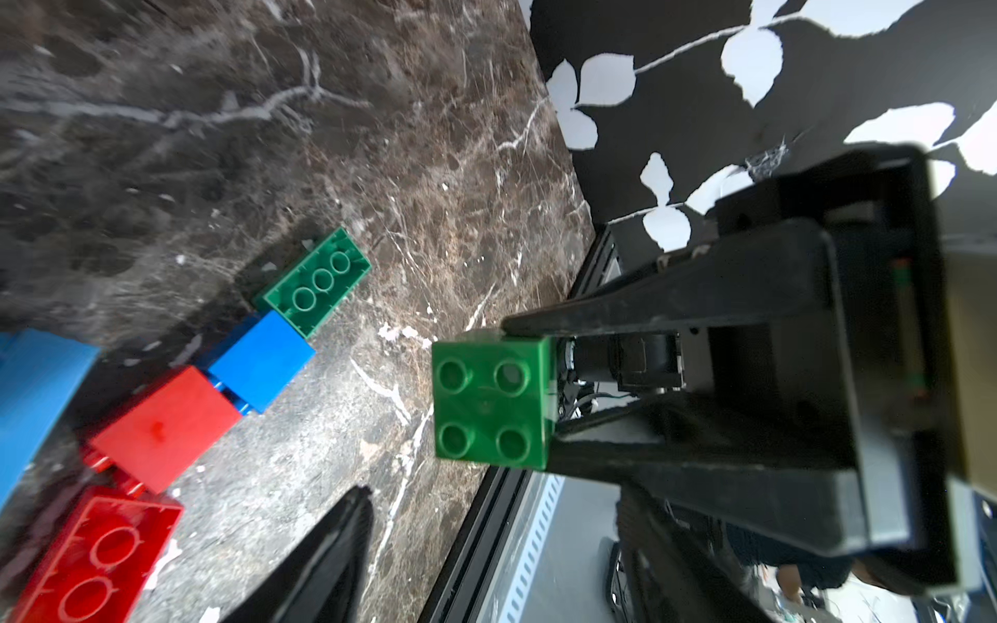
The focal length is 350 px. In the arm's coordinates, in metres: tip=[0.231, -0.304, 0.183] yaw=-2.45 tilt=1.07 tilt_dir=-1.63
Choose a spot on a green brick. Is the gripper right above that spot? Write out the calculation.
Green brick: pixel (495, 399)
Where the gripper would land: (259, 443)
Gap right in the picture ≈ -0.007 m (measured in the arm's xy plane; from this camera angle, the point appears right of the landing spot)
Gap up in the picture ≈ 0.025 m
Picture right, in the arm's axes = (cos(yaw), sin(yaw)) = (cos(-2.45), sin(-2.45)) = (-0.770, -0.638)
Picture up, in the arm's axes = (-sin(yaw), cos(yaw)) = (0.638, -0.770)
Move = gap right × picture right + gap up × picture up = -0.007 × (-0.770, -0.638) + 0.025 × (0.638, -0.770) = (0.021, -0.015) m
Goal = tip + move = (0.231, -0.304) + (0.021, -0.015) = (0.252, -0.319) m
Length of the move = √(0.021² + (-0.015)²) = 0.026 m
Lined up (within 0.02 m)? 0.026 ≥ 0.02, so no
